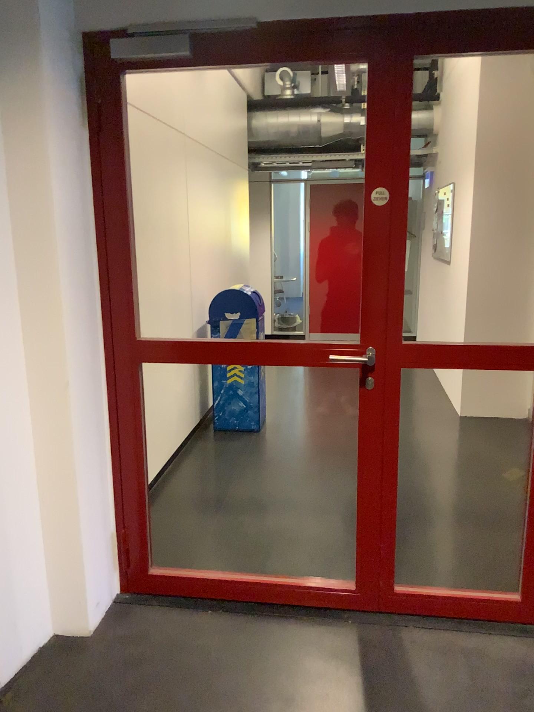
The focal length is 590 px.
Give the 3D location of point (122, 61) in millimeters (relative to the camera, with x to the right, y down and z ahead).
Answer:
(-501, -1006, 2033)

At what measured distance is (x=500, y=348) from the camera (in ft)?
7.11

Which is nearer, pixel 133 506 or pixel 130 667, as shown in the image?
pixel 130 667

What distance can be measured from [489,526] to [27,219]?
2565 mm

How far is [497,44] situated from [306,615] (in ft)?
7.07

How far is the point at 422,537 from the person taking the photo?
2.92 metres

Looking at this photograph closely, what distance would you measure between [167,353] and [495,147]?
3377mm

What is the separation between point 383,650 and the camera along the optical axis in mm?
2148

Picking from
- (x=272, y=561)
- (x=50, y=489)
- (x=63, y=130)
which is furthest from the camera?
(x=272, y=561)

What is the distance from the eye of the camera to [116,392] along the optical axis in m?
2.32

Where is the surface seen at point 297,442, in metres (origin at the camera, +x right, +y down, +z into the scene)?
(0.21, 0.64, 4.27)

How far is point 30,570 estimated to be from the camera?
6.91 feet

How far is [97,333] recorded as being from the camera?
2271 millimetres

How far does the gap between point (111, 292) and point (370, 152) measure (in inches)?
42.2

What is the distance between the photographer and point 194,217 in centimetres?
428

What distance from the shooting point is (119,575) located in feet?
8.11

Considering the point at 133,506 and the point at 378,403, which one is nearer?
the point at 378,403

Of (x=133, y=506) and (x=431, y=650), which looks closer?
(x=431, y=650)

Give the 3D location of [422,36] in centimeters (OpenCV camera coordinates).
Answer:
(50, -103, 192)

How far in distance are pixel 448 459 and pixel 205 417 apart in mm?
1866

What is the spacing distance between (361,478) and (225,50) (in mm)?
1605

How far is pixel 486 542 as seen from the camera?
286 centimetres

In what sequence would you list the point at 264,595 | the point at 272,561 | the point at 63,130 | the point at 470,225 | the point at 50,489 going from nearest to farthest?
the point at 63,130, the point at 50,489, the point at 264,595, the point at 272,561, the point at 470,225
